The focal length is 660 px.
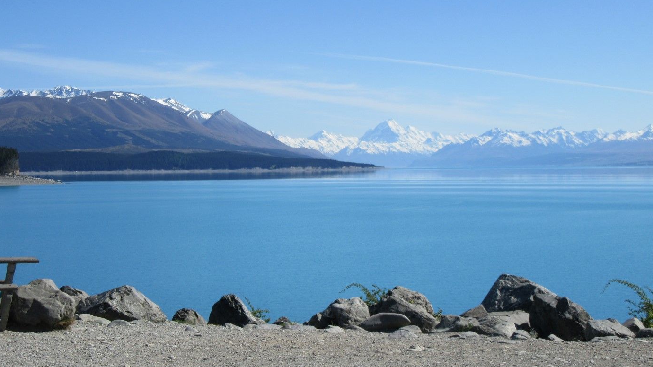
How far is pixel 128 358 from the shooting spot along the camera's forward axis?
23.2 feet

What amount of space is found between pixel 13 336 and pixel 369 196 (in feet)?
211

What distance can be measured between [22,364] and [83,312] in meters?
4.06

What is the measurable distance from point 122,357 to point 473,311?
6423 mm

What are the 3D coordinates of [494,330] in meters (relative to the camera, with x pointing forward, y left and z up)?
(8.97, -2.28, -2.00)

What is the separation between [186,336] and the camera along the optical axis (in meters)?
8.48

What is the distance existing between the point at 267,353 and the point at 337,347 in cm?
91

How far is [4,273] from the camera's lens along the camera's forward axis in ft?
76.5

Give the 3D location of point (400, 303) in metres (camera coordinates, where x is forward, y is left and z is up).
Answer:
(10.37, -1.16, -1.89)

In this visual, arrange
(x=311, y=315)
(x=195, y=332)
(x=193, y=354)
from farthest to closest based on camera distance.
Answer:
(x=311, y=315), (x=195, y=332), (x=193, y=354)

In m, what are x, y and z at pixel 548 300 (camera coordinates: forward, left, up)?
(9.60, -3.23, -1.70)

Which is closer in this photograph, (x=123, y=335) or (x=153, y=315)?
(x=123, y=335)

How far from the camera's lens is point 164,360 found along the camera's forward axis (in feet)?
23.0

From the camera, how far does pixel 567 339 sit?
916cm

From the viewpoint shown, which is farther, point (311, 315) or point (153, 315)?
point (311, 315)

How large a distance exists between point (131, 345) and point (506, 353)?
4.36m

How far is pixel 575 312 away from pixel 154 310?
21.0 ft

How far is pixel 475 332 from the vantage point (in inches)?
354

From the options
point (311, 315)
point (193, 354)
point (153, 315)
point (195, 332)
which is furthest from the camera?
point (311, 315)

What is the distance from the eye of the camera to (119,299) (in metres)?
10.4

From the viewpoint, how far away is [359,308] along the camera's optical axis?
10.5 m

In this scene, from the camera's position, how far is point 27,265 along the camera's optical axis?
85.1 feet
